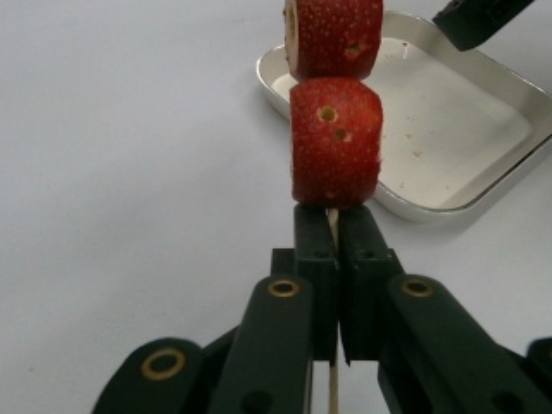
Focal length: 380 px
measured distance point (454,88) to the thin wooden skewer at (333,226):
210 millimetres
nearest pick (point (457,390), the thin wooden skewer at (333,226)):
point (457,390)
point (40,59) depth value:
242 millimetres
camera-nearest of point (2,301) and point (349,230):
point (349,230)
